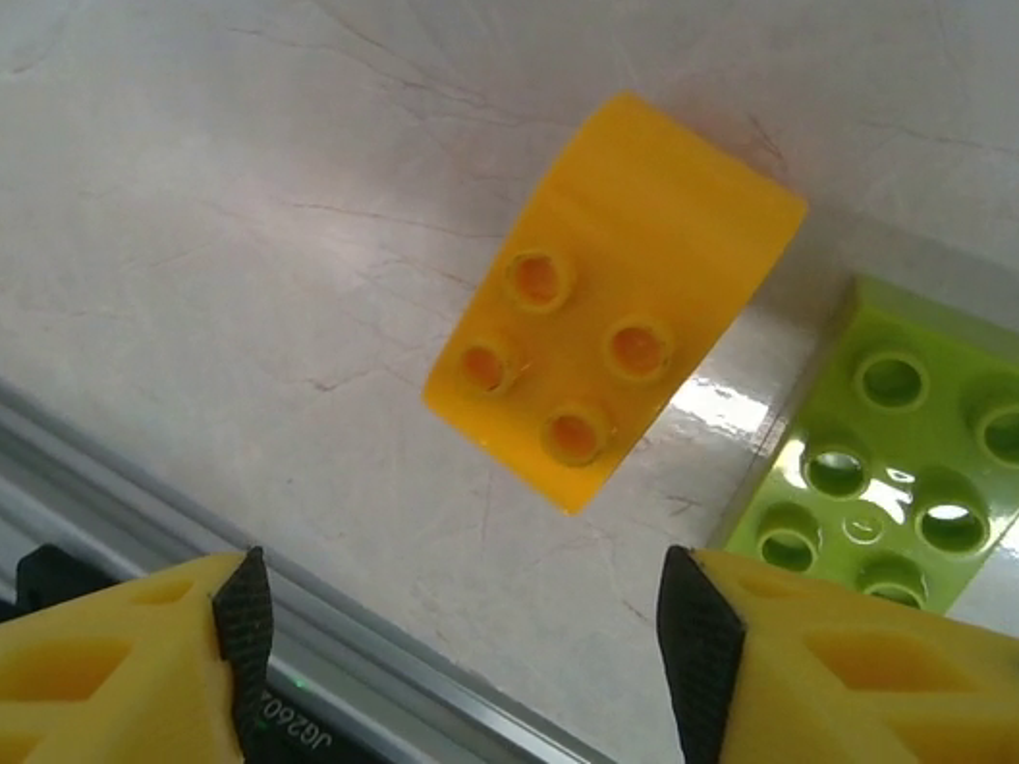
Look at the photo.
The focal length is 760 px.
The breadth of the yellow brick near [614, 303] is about 3.1 centimetres.
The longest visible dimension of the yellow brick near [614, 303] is 5.6 centimetres.
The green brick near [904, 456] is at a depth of 10.9 centimetres.
